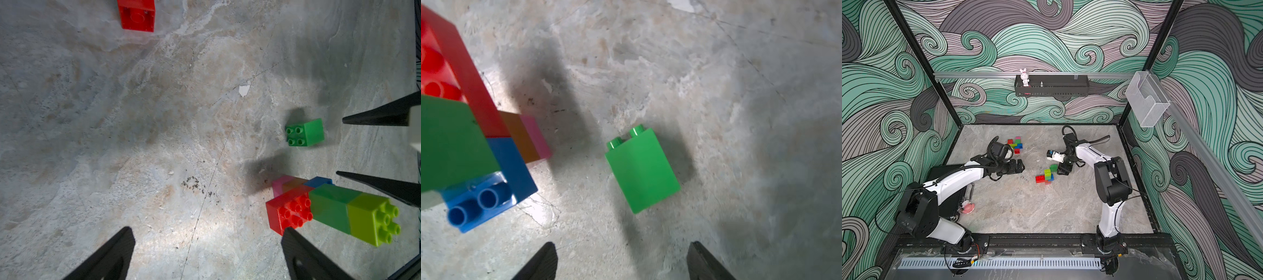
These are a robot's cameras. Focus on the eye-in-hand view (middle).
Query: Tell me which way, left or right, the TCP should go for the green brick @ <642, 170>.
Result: right
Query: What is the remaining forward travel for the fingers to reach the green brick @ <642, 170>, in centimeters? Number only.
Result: 3.0
